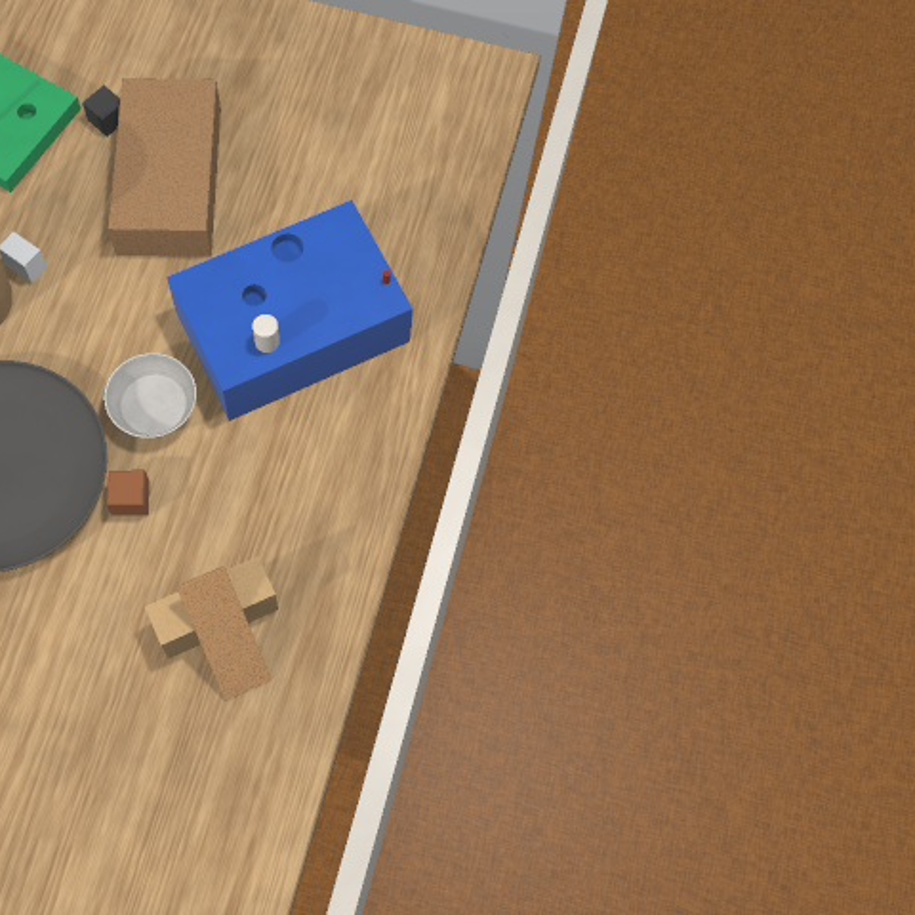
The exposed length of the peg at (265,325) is 33 mm.
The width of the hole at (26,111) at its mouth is 20 mm.
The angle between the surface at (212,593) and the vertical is 46 degrees.
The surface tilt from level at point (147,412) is 0 degrees.
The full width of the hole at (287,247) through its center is 31 mm.
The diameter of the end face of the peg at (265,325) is 23 mm.
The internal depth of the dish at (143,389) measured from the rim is 22 mm.
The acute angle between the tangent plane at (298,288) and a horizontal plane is 0 degrees.
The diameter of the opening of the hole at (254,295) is 23 mm.
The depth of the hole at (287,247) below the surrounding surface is 13 mm.
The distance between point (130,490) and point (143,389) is 116 mm.
